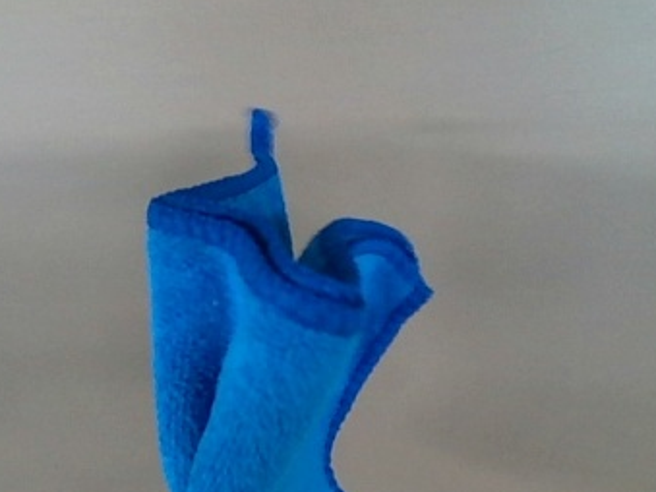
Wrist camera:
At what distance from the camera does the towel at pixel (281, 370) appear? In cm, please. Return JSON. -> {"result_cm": 14.3}
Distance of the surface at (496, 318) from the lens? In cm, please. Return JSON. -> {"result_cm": 36.8}
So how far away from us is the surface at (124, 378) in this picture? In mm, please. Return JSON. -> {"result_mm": 419}
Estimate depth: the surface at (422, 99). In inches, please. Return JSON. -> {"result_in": 14.0}
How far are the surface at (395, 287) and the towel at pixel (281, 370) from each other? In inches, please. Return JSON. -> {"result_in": 1.1}
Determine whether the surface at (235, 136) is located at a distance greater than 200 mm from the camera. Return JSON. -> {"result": true}
